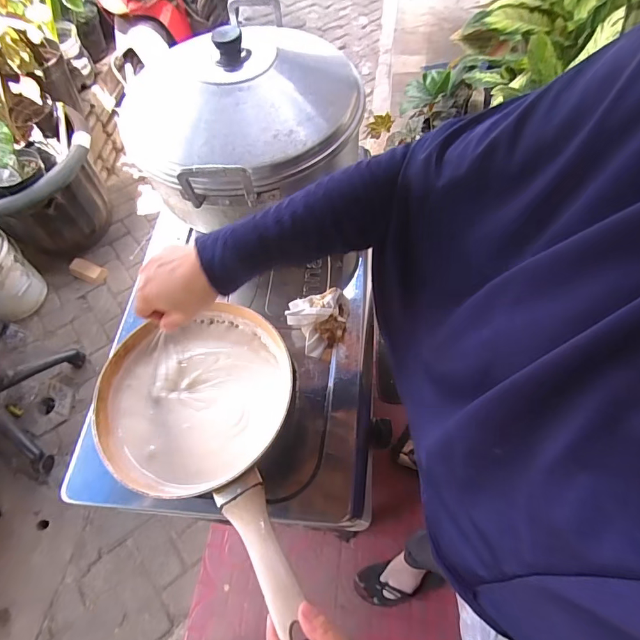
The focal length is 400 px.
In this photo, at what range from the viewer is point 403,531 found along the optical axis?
3.721 feet

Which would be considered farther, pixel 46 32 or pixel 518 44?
pixel 46 32

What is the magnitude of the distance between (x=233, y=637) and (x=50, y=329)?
1295mm

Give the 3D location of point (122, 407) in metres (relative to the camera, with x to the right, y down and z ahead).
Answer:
(-0.246, 0.109, 0.504)

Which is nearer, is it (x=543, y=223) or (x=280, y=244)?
(x=543, y=223)

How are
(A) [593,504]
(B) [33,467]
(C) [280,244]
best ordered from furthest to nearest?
(B) [33,467] > (C) [280,244] > (A) [593,504]

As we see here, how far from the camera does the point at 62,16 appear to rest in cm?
169.3

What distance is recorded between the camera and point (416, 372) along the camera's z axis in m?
0.404

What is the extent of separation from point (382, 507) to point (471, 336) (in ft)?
3.293

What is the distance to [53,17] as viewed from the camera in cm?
168.3

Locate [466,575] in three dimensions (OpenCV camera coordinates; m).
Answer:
(0.118, 0.206, 0.325)

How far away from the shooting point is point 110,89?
2006 millimetres

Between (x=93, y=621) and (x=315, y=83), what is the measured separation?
1.460 m

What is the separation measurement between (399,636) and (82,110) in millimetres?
2305

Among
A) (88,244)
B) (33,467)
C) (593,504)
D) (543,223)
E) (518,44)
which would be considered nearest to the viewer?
(593,504)

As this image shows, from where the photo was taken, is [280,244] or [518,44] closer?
[280,244]

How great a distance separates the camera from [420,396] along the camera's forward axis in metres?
0.394

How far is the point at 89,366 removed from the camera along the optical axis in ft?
5.014

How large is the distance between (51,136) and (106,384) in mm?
1510

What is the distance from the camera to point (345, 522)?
0.496 metres

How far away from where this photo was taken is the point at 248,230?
36.1 cm

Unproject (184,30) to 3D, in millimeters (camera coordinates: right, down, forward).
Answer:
(-591, -1265, 1768)

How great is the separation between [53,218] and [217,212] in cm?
128.0
